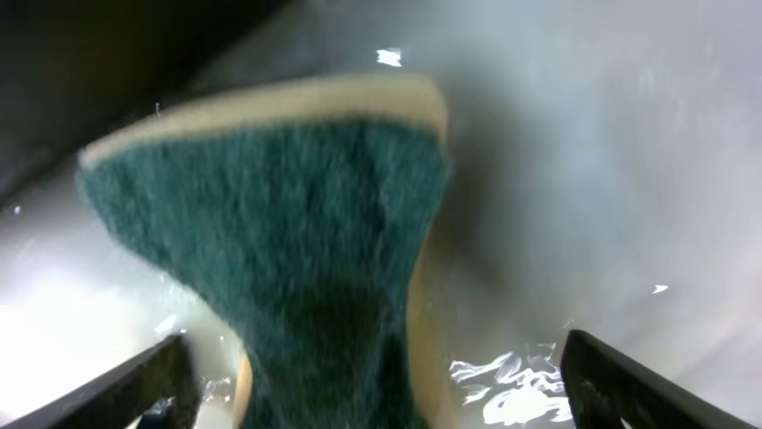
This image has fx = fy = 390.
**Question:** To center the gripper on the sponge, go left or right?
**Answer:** Left.

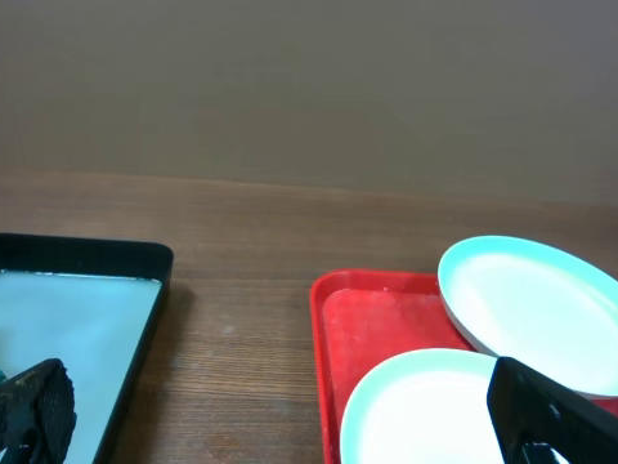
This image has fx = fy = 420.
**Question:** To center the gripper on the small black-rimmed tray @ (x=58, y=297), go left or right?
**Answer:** Left.

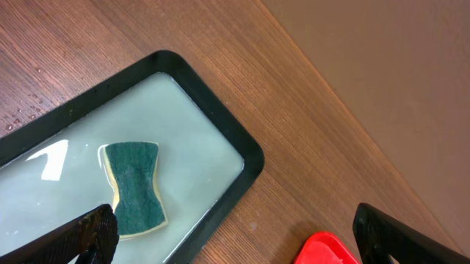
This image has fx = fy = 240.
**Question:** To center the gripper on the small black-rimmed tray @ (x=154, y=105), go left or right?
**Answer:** Left.

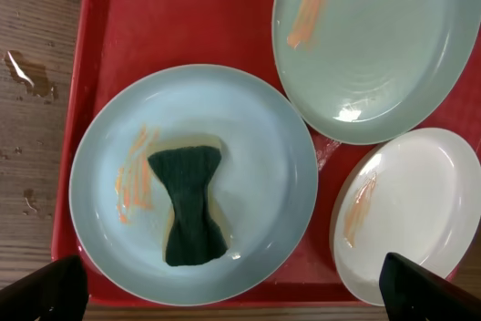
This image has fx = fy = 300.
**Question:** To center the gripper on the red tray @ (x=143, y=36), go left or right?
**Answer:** Left.

